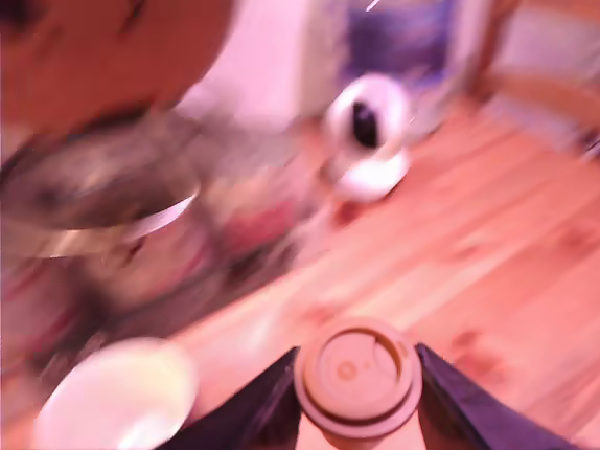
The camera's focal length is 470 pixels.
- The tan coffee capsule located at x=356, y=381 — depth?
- I'd say 10.6 cm.
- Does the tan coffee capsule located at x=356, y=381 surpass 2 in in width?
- no
